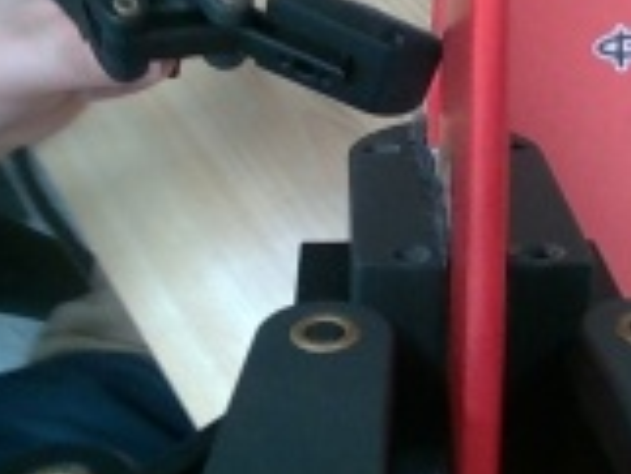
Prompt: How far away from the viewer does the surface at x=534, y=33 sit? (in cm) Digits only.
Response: 18.8

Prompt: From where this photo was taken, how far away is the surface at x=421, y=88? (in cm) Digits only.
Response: 20.2

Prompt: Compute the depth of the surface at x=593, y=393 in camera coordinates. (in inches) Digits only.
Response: 2.8

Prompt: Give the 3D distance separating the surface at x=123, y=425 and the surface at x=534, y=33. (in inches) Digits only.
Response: 12.0

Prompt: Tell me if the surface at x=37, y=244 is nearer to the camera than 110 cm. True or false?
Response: true

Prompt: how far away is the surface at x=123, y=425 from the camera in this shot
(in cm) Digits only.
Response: 42.4

